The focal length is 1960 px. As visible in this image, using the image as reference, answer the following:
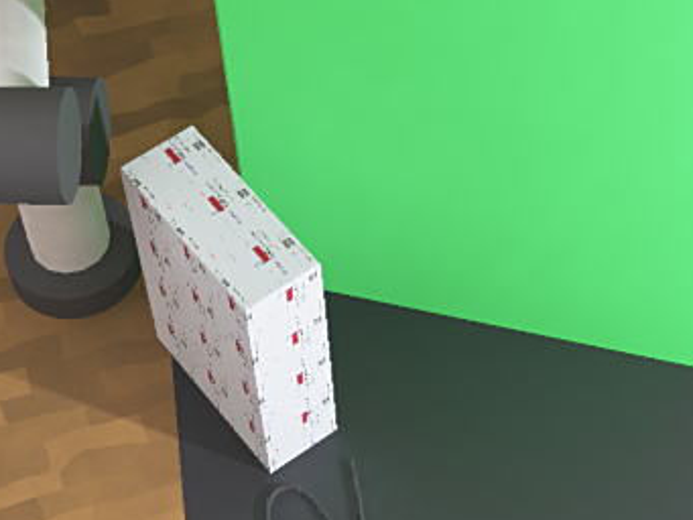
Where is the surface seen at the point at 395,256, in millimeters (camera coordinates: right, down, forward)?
(36, -2, 1435)

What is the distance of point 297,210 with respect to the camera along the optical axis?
1420mm

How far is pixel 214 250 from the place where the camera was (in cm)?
126.5

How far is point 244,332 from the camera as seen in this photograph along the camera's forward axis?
1.264 meters

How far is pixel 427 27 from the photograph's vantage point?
1.218 m

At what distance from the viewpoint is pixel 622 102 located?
1.224 metres

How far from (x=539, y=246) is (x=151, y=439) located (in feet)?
1.034

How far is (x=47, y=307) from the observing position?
148.0 centimetres

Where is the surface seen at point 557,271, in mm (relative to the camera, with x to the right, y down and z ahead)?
(151, 8, 1392)

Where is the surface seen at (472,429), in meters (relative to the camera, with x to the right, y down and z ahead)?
(0.091, 0.123, 1.421)

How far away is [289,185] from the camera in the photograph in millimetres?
1398

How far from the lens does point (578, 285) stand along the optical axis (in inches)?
55.11

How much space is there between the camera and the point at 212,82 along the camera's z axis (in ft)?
5.324
